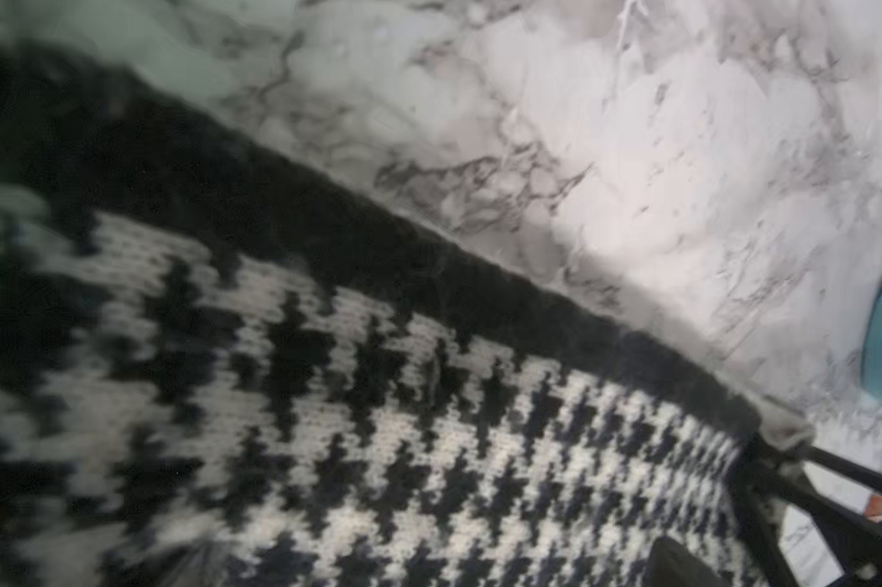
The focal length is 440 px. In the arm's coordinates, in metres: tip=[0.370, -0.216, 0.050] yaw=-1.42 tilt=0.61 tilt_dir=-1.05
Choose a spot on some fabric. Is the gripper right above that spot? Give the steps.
Fabric: at (152, 348)
Where the gripper would land: (373, 495)
Offset right in the picture ≈ -0.043 m
Offset up in the picture ≈ 0.045 m
Picture right, in the arm's axes = (cos(yaw), sin(yaw)) = (cos(-1.42), sin(-1.42)) = (0.150, -0.989)
Picture up, in the arm's axes = (-sin(yaw), cos(yaw)) = (0.989, 0.150)
Move = offset right × picture right + offset up × picture up = -0.043 × (0.150, -0.989) + 0.045 × (0.989, 0.150) = (0.038, 0.049) m
Target = tip + move = (0.370, -0.216) + (0.038, 0.049) = (0.408, -0.167) m
Distance to move = √(0.038² + 0.049²) = 0.062 m
Lined up (within 0.02 m)? 0.062 ≥ 0.02, so no
